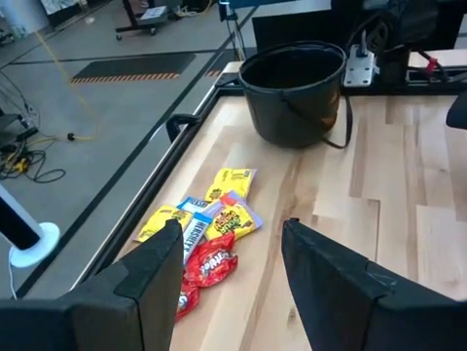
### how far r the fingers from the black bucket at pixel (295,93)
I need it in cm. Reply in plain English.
The gap from the gripper tips to the black bucket is around 40.6 centimetres.

